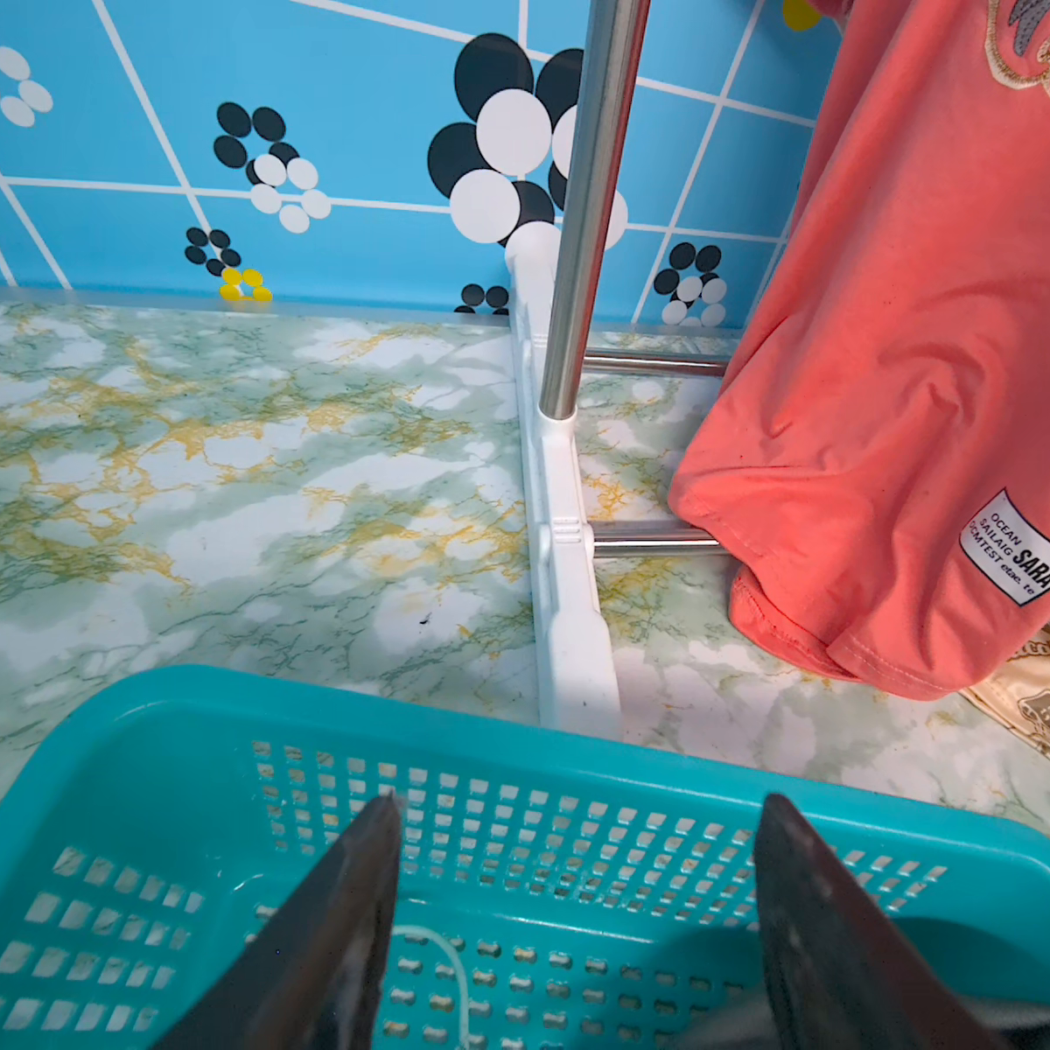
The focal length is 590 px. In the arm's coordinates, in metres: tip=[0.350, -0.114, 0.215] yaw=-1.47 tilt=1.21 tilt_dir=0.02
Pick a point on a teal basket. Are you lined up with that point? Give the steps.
Teal basket: at (179, 803)
Where the gripper would land if lowered vertically: (471, 967)
Gap right in the picture ≈ -0.111 m
Gap up in the picture ≈ 0.037 m
Picture right, in the arm's axes = (cos(yaw), sin(yaw)) = (cos(-1.47), sin(-1.47)) = (0.101, -0.995)
Picture up, in the arm's axes = (-sin(yaw), cos(yaw)) = (0.995, 0.101)
Move = gap right × picture right + gap up × picture up = -0.111 × (0.101, -0.995) + 0.037 × (0.995, 0.101) = (0.026, 0.114) m
Goal = tip + move = (0.350, -0.114) + (0.026, 0.114) = (0.376, 0.000) m
Distance to move = √(0.026² + 0.114²) = 0.117 m
Lined up (within 0.02 m)? 0.117 ≥ 0.02, so no
